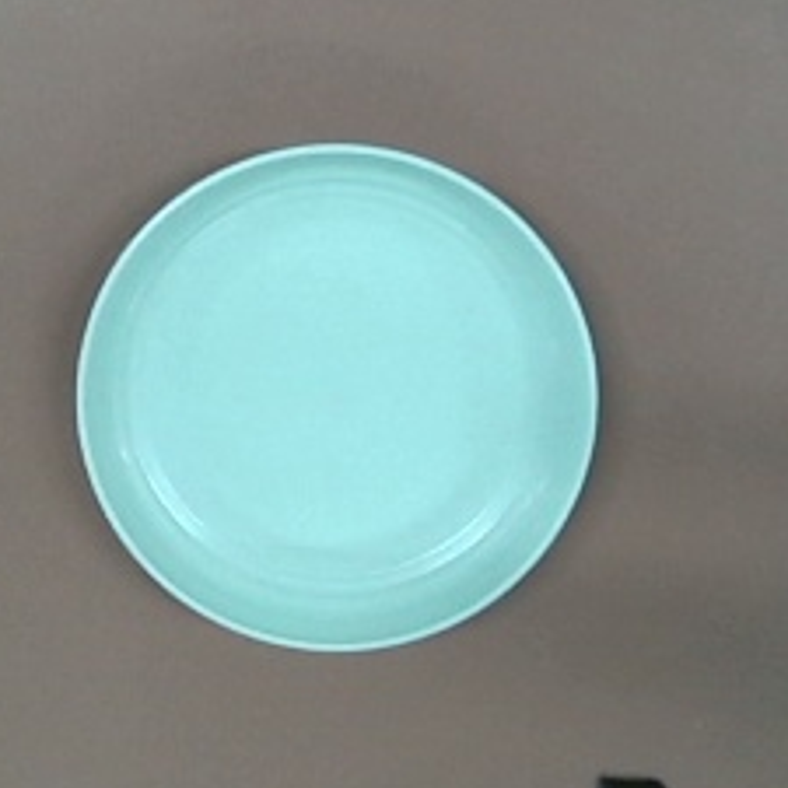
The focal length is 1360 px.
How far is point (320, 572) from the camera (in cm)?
54.6
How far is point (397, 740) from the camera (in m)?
0.567
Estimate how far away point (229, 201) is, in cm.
51.4
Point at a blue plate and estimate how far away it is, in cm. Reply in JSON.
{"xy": [337, 369], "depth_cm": 53.3}
